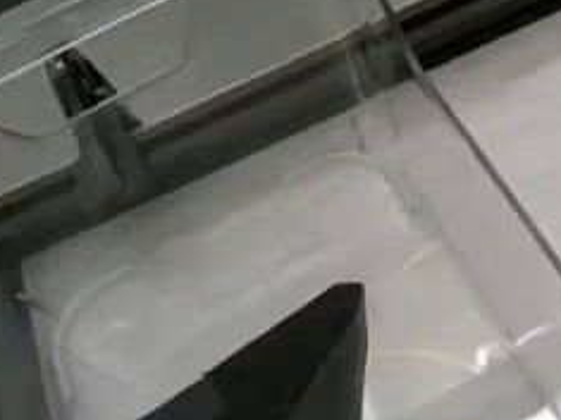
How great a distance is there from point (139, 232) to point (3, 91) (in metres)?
0.075

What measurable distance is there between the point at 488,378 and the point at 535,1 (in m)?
0.157

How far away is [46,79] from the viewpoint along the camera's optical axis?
0.317 meters

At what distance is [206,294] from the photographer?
0.989ft

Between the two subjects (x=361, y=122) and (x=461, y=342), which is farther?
(x=361, y=122)

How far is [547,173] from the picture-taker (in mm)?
279

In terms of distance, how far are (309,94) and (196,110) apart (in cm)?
4.6

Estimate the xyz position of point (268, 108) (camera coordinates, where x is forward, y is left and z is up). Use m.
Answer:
(0.315, 0.004, 0.041)

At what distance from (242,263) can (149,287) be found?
3.8cm

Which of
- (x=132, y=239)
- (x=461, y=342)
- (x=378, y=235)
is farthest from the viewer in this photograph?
(x=132, y=239)

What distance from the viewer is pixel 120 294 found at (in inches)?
12.33

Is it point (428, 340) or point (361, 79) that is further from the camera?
point (361, 79)

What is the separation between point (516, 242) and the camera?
0.271 m

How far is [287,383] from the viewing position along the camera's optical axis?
0.077 meters

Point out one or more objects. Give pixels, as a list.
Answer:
- clear plastic bin (285, 65)

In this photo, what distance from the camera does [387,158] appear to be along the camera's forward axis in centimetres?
30.3

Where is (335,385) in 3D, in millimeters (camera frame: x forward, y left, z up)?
(88, -6, -20)

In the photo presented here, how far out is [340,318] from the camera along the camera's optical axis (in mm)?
93
